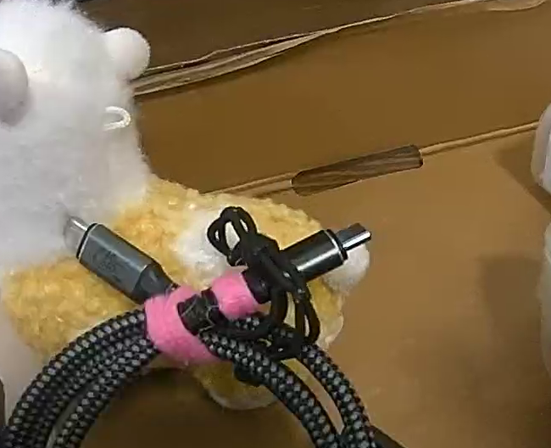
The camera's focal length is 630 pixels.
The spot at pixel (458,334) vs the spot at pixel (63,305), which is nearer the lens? the spot at pixel (63,305)
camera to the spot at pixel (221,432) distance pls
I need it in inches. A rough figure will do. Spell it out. seven inches
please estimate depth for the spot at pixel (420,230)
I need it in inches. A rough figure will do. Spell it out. ten inches
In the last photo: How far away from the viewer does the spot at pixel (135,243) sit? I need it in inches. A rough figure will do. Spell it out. six inches
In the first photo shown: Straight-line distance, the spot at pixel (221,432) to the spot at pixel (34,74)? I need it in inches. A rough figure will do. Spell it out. five inches
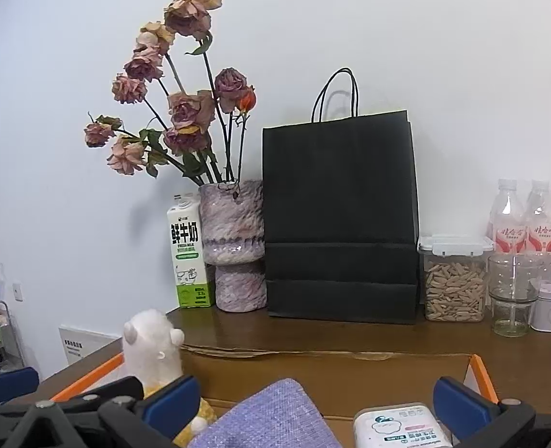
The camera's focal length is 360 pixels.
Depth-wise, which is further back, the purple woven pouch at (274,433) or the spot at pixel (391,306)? the spot at pixel (391,306)
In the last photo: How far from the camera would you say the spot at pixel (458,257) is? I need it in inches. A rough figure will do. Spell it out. nineteen inches
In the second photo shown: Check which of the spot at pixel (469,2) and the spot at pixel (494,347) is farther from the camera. the spot at pixel (469,2)
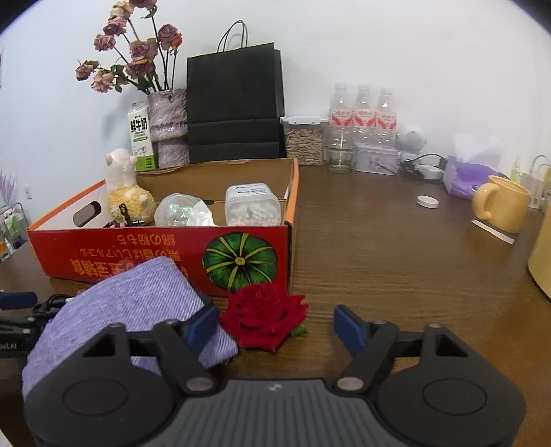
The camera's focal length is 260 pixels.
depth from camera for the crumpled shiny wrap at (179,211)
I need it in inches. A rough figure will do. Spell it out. eleven inches
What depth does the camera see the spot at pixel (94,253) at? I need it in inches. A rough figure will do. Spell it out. eight inches
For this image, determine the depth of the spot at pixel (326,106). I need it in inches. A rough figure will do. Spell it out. twenty-five inches
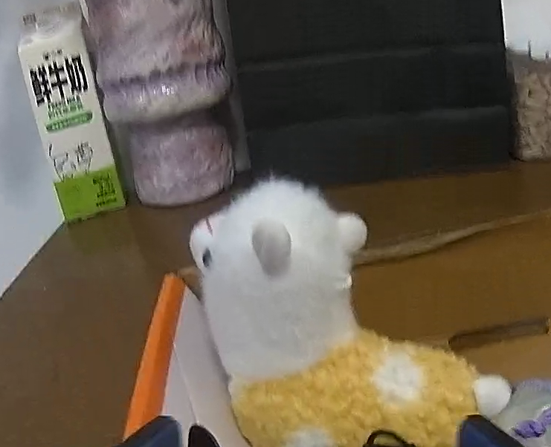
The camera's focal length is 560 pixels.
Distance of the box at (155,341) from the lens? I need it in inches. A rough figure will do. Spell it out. eight inches
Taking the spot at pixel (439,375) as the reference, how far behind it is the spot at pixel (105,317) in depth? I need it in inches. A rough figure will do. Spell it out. eight inches
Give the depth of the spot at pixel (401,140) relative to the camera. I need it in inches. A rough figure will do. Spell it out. twenty inches
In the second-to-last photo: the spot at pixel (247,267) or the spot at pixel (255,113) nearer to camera the spot at pixel (247,267)
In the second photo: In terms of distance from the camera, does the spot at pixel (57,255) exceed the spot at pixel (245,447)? yes
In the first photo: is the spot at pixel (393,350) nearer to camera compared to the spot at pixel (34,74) no
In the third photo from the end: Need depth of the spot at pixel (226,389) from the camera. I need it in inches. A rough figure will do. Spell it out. thirteen inches
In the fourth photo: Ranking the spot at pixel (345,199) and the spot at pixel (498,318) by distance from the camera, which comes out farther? the spot at pixel (345,199)
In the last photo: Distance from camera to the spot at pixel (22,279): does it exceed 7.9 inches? yes
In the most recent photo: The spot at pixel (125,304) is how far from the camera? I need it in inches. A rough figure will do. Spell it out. sixteen inches
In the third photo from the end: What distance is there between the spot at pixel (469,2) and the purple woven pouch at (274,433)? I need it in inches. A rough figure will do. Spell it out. twenty-nine inches
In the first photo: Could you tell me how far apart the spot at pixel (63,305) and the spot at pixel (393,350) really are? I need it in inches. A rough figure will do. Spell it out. four inches
